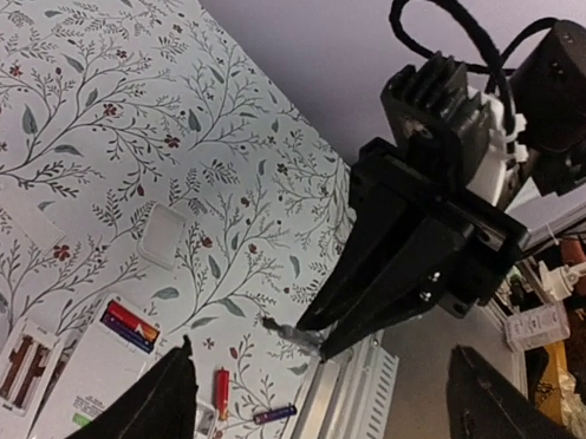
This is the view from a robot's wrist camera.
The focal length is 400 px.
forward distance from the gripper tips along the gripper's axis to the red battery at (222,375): 0.13 metres.
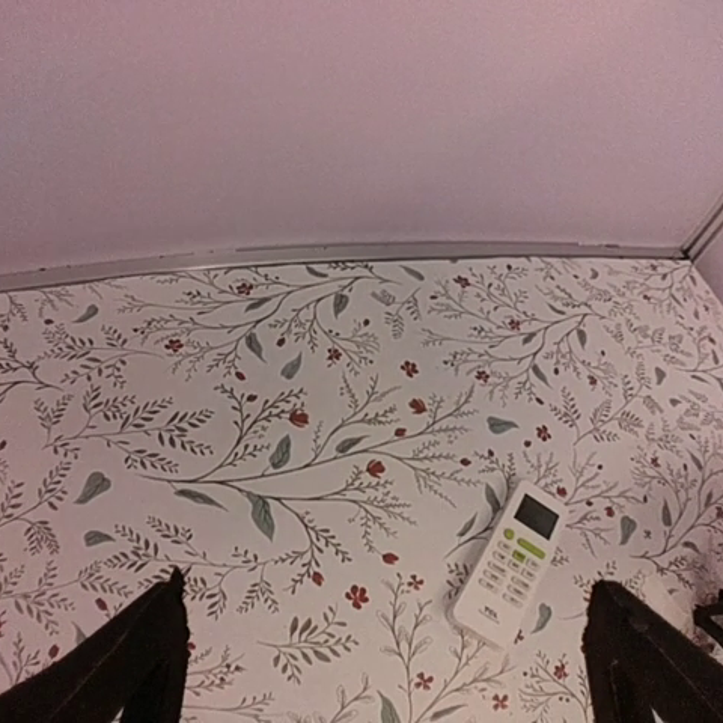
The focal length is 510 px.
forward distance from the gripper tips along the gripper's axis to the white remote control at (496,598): 0.17 metres.
